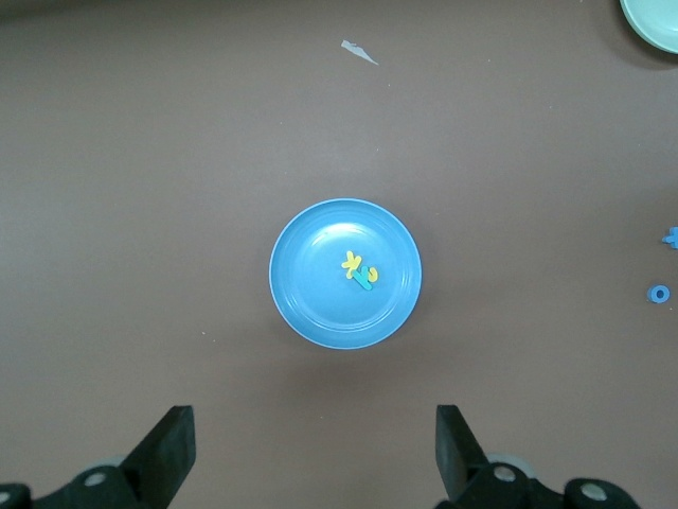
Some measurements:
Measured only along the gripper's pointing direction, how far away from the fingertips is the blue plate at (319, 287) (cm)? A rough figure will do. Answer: 39 centimeters.
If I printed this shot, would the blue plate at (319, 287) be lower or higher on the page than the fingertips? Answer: Higher.
